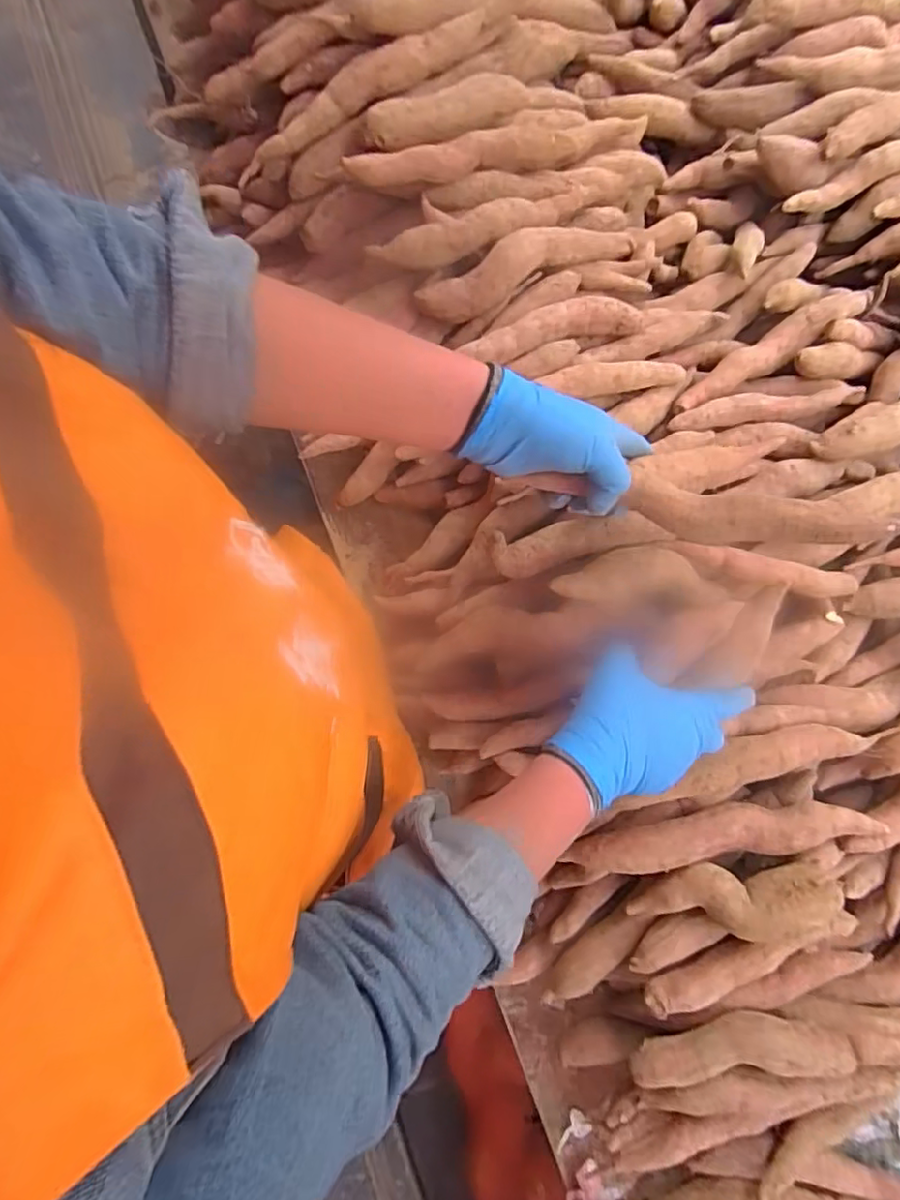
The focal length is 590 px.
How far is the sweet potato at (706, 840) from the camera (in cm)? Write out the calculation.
Endpoints: (563, 859), (867, 817)
Physical span ≈ 25.7 cm
Span in pixels = √((867 − 563)² + (859 − 817)²) = 307 px
Depth = focal length × physical span ÷ span in pixels = 590 × 25.7 ÷ 307 = 49.4 cm
